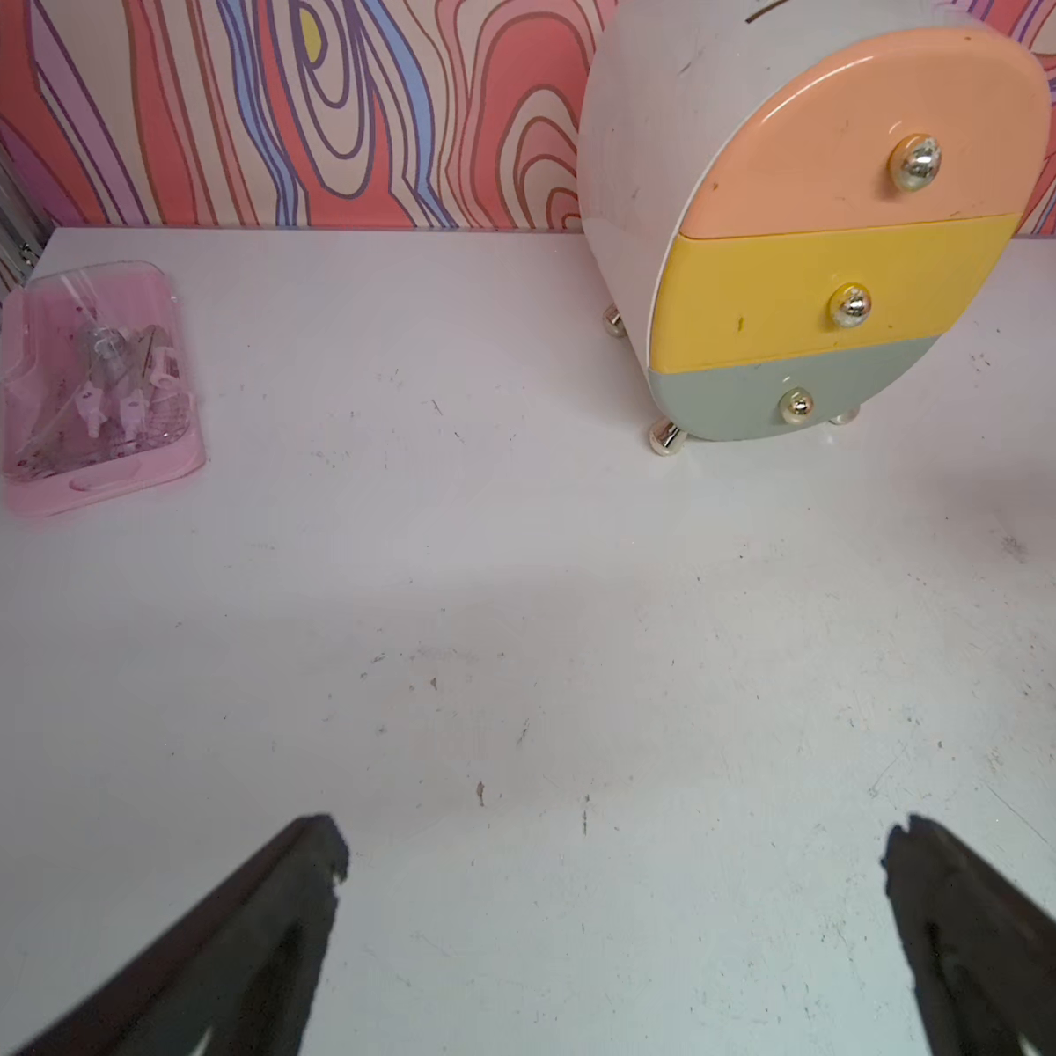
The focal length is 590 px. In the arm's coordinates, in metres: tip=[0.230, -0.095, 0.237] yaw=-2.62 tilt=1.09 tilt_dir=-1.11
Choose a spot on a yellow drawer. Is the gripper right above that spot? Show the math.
Yellow drawer: at (744, 291)
Where the gripper would land: (549, 930)
Error right in the image ≈ 0.078 m
Error up in the image ≈ 0.255 m
Image right, in the arm's axes = (cos(yaw), sin(yaw)) = (cos(-2.62), sin(-2.62)) = (-0.867, -0.498)
Image up, in the arm's axes = (-sin(yaw), cos(yaw)) = (0.498, -0.867)
Move = error right * image right + error up * image up = 0.078 * (-0.867, -0.498) + 0.255 * (0.498, -0.867) = (0.059, -0.260) m
Target = tip + move = (0.230, -0.095) + (0.059, -0.260) = (0.289, -0.355) m
Distance to move = sqrt(0.059^2 + (-0.260)^2) = 0.267 m
Lined up (within 0.02 m)? 0.267 >= 0.02, so no
